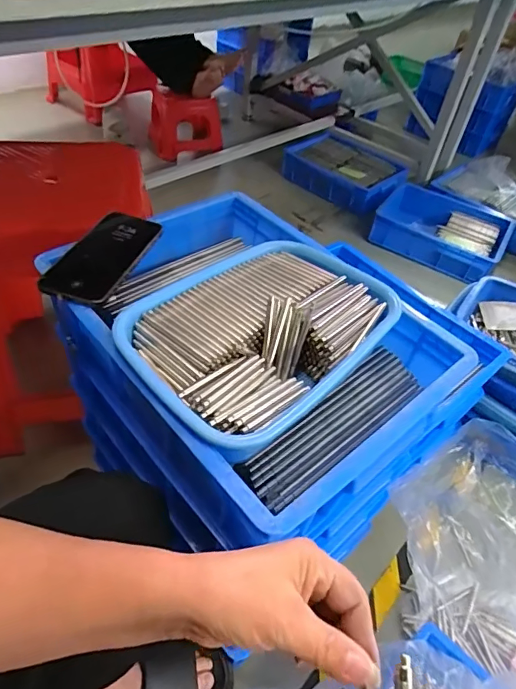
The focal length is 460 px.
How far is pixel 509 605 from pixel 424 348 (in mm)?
519

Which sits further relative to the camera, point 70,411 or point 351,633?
point 70,411

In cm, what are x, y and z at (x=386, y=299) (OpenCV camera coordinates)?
(14.1, -4.9, 50.8)

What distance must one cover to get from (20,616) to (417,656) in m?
0.535

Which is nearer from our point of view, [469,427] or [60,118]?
[469,427]

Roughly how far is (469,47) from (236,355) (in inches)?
62.00

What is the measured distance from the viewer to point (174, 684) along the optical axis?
61.0 cm

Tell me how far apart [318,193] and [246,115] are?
815 millimetres

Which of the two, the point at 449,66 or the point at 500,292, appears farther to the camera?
the point at 449,66

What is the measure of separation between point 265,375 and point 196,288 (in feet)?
0.432

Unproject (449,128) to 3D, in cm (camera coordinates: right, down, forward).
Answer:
(70.0, -79.0, 168.9)

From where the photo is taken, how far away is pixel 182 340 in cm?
45.9

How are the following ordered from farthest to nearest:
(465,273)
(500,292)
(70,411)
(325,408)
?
(465,273) → (500,292) → (70,411) → (325,408)

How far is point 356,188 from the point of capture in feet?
5.399

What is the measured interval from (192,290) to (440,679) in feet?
1.840

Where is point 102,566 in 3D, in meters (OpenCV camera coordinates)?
(-0.096, 0.136, 0.283)

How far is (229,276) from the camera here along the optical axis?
0.532m

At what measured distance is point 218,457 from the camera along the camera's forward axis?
1.217 feet

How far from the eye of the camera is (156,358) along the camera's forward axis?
45.4 centimetres

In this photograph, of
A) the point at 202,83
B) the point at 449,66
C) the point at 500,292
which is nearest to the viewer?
the point at 500,292

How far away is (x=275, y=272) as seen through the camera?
55.6 cm

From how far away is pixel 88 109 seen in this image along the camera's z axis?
175.5 centimetres

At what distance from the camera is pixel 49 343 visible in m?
1.130
